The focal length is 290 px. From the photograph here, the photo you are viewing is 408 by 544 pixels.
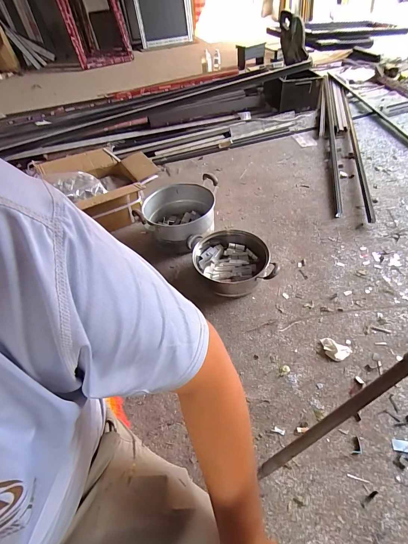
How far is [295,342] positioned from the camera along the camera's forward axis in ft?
2.884

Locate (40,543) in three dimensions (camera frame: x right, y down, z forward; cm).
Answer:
(-16.3, 27.1, 28.8)

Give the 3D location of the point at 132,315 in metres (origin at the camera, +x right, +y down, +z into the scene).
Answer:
(-0.055, 0.033, 0.221)

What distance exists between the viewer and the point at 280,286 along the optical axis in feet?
3.376

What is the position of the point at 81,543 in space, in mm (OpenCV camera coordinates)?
(-151, 335, 356)

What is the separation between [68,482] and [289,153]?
1829 mm

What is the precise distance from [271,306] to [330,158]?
111.3 cm

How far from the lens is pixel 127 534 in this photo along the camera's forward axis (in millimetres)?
365

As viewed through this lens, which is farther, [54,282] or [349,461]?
[349,461]

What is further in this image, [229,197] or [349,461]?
[229,197]

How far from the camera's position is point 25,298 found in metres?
0.159

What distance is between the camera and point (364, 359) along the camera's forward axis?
0.827 metres

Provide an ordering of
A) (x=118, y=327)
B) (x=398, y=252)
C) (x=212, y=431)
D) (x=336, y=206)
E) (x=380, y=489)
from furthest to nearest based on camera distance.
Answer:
(x=336, y=206)
(x=398, y=252)
(x=380, y=489)
(x=212, y=431)
(x=118, y=327)

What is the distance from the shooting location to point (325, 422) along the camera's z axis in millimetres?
578

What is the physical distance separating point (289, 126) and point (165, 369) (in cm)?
212.8

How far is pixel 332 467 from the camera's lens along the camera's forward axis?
0.665 meters

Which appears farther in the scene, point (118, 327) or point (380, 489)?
point (380, 489)

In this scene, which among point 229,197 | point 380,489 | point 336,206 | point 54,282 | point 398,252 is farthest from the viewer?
point 229,197

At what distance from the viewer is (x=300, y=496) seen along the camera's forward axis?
2.077 feet

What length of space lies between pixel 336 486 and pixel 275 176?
1355mm

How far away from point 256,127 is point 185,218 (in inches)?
41.71

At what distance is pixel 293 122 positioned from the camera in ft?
6.510

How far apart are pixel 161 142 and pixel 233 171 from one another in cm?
61.8
